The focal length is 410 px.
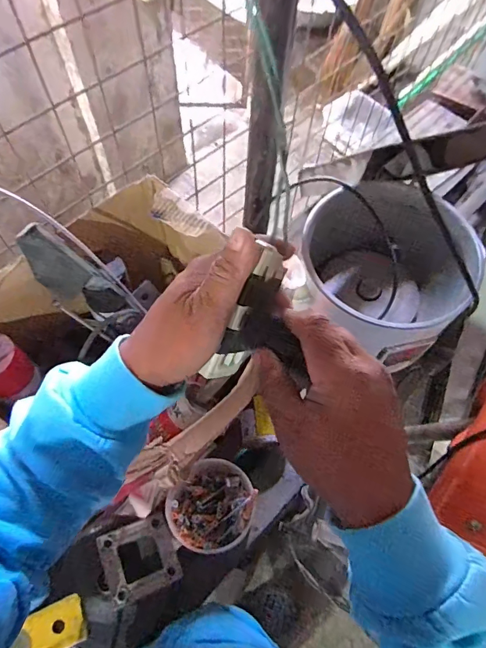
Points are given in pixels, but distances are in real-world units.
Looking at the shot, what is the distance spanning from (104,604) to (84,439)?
0.35m

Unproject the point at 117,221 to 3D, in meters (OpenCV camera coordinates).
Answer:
(-0.165, -0.132, 0.551)

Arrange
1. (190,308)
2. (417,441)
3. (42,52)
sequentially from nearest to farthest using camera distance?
(190,308) → (42,52) → (417,441)

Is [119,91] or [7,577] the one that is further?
[119,91]

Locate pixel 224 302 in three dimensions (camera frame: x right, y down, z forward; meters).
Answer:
(-0.011, -0.012, 0.258)

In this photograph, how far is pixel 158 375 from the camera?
0.905ft

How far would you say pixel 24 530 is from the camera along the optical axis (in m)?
0.29

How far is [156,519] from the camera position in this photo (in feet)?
1.82

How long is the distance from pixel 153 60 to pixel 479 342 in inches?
29.31

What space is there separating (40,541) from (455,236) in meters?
0.61

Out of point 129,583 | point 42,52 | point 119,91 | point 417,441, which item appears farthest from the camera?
point 417,441

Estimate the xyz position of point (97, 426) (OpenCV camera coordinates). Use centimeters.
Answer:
(-10.1, 7.2, 28.2)

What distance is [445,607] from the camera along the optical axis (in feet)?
0.69

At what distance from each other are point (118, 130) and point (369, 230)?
38.7cm

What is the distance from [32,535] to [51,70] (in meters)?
0.39

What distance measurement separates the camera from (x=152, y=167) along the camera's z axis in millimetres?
544

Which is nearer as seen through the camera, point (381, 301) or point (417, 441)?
point (381, 301)

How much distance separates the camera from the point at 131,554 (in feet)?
1.70

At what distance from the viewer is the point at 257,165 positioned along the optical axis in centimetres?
64.7

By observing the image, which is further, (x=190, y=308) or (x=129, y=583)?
(x=129, y=583)

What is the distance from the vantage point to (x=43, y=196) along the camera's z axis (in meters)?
0.45

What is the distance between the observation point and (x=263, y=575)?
1.13m

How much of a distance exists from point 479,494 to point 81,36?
2.379 feet
